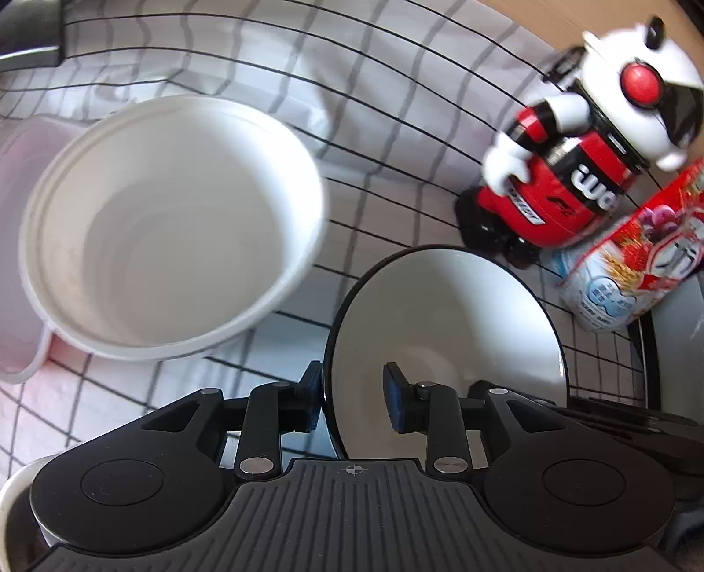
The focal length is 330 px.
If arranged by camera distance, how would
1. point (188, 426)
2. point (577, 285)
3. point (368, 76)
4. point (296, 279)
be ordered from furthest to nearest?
1. point (577, 285)
2. point (368, 76)
3. point (296, 279)
4. point (188, 426)

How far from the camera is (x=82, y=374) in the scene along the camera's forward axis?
144 millimetres

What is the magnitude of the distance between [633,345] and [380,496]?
452 mm

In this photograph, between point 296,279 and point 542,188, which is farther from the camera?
point 542,188

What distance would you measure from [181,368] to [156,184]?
11.5 cm

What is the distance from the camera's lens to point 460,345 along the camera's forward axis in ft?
0.611

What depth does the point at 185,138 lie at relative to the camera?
0.525 ft

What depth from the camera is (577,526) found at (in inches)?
1.40

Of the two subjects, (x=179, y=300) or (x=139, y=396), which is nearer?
(x=139, y=396)

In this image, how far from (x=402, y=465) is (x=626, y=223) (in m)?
0.239

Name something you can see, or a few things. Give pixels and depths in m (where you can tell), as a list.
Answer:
- large white tub [172, 229]: 0.196 m
- checked tablecloth [396, 110]: 0.230 m
- pink container [18, 308]
- snack bag [638, 264]

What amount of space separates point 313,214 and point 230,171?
8.3 centimetres

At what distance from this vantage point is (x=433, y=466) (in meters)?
0.060

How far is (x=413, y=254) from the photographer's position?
0.506 feet

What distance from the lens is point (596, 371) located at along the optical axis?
27.0 cm

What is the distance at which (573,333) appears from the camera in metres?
0.276

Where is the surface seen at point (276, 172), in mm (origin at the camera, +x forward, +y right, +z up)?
(166, -41, 63)

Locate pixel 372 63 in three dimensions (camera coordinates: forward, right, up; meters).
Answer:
(0.210, 0.016, 0.173)
